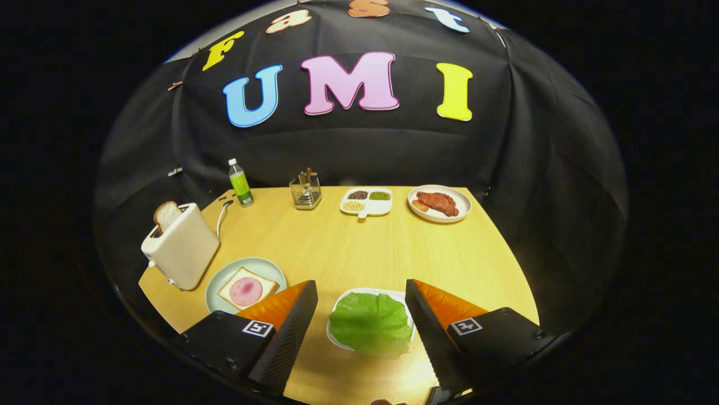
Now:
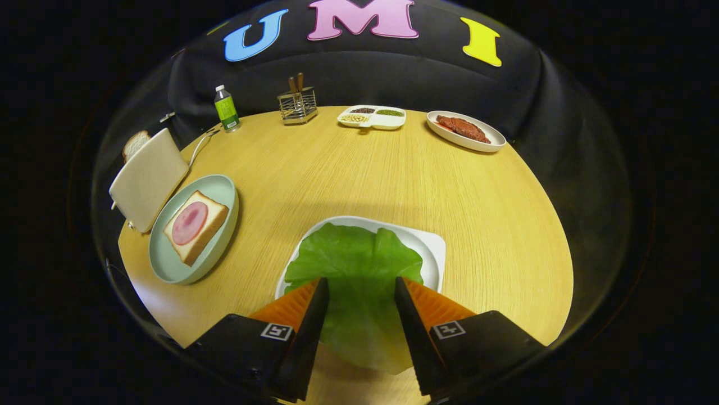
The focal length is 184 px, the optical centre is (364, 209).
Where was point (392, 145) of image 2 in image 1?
[383, 230]
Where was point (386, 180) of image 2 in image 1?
[381, 261]
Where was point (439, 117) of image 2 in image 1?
[418, 193]
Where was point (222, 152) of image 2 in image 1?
[247, 230]
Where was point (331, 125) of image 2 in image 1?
[335, 212]
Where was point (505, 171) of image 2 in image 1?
[470, 235]
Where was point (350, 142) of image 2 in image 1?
[353, 230]
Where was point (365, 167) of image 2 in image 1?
[367, 252]
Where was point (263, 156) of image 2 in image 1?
[287, 240]
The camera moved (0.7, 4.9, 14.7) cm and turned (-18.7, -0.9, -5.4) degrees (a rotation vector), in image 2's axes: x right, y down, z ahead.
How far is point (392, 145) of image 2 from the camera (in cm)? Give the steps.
Match in image 1: (383, 230)
Lens distortion: too large to triangulate
Depth ≈ 32.7 cm
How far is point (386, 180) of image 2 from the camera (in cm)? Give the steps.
Match in image 1: (381, 261)
Lens distortion: too large to triangulate
Depth ≈ 25.6 cm
